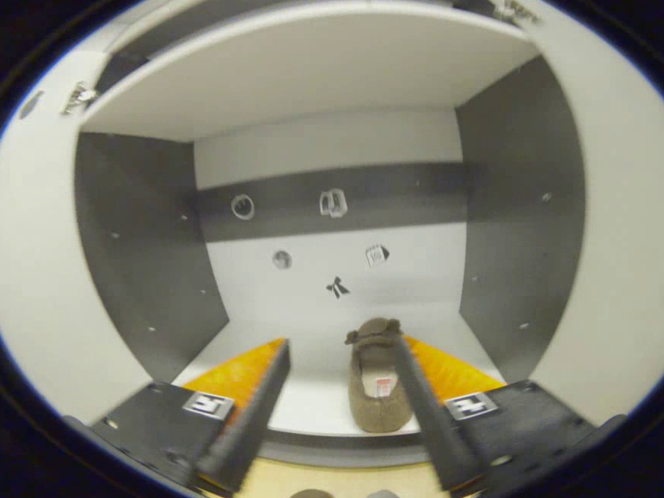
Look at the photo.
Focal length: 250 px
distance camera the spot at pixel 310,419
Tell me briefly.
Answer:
23.8 centimeters or so.
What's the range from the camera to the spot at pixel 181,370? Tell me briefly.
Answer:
I'd say 30.6 centimeters.
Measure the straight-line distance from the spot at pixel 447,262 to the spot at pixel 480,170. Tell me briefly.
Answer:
That's roughly 19.4 centimeters.
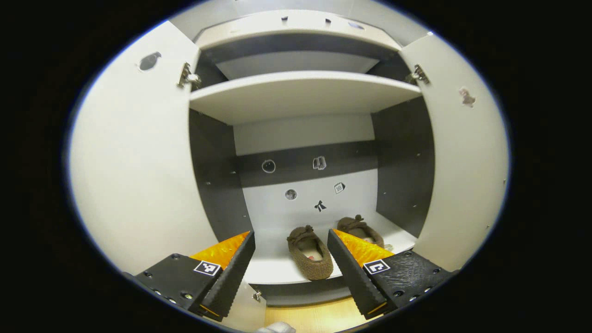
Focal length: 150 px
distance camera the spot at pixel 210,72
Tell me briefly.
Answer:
21.1 centimeters or so.
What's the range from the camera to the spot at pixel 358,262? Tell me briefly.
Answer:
I'd say 8.5 centimeters.
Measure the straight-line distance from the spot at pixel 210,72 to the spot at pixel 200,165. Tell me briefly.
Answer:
That's roughly 22.6 centimeters.
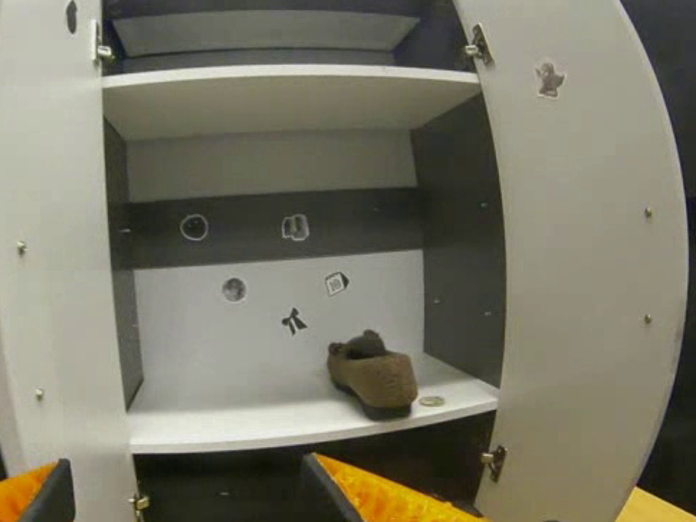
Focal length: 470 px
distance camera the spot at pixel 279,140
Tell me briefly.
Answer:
72.0 centimeters or so.
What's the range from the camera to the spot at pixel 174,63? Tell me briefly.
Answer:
I'd say 64.5 centimeters.
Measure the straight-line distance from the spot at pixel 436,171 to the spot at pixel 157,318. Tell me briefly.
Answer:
That's roughly 50.2 centimeters.
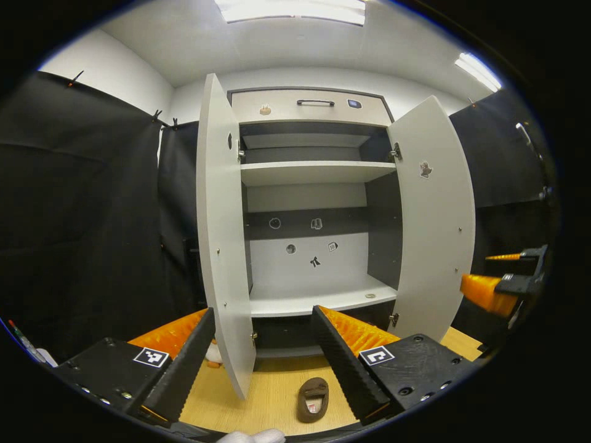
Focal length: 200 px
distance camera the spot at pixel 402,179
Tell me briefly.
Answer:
48.9 centimeters or so.
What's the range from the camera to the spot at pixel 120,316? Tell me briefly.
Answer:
I'd say 54.1 centimeters.
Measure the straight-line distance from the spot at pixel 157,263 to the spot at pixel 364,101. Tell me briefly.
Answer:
That's roughly 134.0 centimeters.
